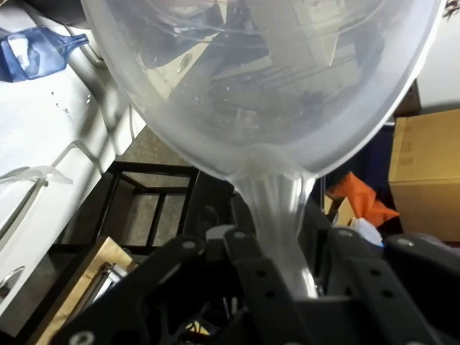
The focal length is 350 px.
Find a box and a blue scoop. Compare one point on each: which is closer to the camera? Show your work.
Box: pixel (453, 145), depth ≈ 163.3 cm
Blue scoop: pixel (38, 49), depth ≈ 51.5 cm
Compare the depths: 51.5 < 163.3
Closer to the camera: blue scoop
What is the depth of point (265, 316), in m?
0.08
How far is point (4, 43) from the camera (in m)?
0.48
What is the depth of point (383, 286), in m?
0.09
